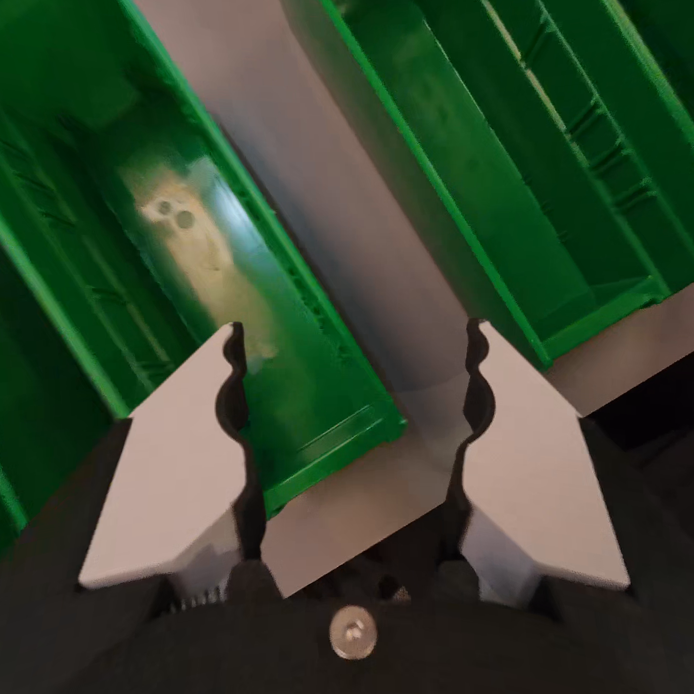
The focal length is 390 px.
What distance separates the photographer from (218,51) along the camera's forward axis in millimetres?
280

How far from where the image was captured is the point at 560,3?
18.3cm

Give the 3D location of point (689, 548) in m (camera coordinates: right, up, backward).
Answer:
(0.055, -0.032, -0.060)

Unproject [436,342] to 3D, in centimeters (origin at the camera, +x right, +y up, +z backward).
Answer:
(6.2, 0.3, -26.8)

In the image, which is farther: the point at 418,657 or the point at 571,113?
the point at 571,113

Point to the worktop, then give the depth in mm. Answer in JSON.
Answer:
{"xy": [293, 179], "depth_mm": 275}

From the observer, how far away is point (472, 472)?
7.4 centimetres

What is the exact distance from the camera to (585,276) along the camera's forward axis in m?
0.26

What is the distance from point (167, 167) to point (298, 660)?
30.8cm

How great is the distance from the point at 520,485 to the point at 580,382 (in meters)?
0.23

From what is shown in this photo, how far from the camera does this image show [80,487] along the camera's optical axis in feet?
0.24

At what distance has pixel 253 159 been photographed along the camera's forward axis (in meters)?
0.28

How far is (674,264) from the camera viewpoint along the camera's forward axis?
0.20 m

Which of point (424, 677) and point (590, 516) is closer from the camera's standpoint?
point (424, 677)

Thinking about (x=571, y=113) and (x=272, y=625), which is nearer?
(x=272, y=625)

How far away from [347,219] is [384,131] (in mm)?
82

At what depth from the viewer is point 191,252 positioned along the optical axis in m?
0.28

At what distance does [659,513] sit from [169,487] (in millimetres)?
87
